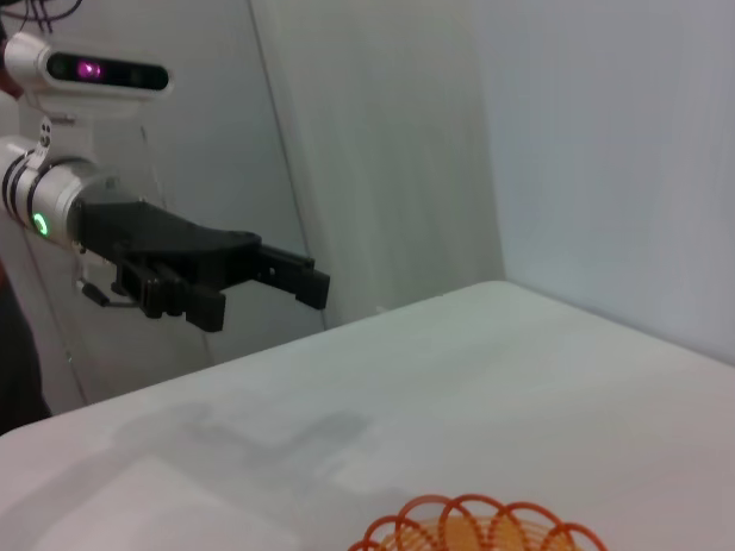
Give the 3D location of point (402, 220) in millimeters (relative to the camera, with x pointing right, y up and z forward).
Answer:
(67, 106, 1386)

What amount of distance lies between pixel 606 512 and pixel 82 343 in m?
1.675

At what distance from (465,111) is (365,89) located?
0.343 m

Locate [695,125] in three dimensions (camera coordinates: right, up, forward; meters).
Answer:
(0.264, 0.121, 0.585)

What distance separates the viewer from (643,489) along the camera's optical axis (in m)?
0.481

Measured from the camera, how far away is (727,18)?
53.3 cm

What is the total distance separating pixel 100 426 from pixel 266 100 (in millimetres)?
1313

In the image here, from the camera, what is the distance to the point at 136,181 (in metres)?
1.824

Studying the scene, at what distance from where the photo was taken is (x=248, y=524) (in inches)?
20.17

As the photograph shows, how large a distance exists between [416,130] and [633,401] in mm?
746

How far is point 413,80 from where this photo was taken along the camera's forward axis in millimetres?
1198

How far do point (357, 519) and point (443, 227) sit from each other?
793 millimetres

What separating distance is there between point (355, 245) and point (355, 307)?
0.195 m

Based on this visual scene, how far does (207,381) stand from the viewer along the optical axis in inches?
29.88

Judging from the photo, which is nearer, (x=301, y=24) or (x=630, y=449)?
(x=630, y=449)

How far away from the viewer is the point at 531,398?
0.619 meters

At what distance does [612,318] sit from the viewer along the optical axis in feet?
2.424

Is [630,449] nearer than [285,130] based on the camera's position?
Yes

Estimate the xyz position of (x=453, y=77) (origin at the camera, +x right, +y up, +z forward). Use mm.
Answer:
(129, 299, 1093)

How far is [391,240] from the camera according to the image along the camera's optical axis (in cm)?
146.3

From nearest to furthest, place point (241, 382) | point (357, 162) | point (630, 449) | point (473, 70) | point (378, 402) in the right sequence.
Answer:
1. point (630, 449)
2. point (378, 402)
3. point (241, 382)
4. point (473, 70)
5. point (357, 162)

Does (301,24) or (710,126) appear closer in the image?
(710,126)

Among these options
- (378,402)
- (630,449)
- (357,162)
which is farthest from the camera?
(357,162)
